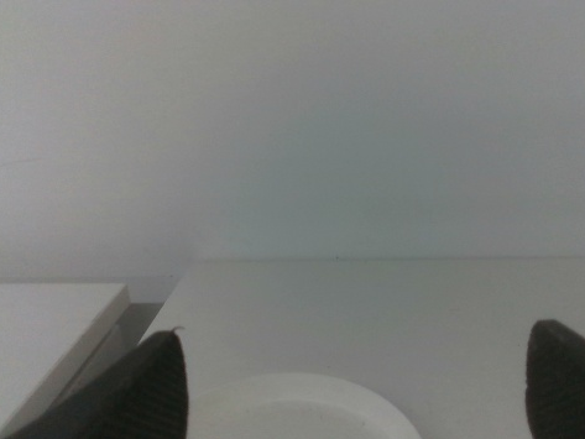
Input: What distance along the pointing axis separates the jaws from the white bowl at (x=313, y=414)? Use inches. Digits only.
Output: 9.1
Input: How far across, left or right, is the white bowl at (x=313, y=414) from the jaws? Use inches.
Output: left 0.9
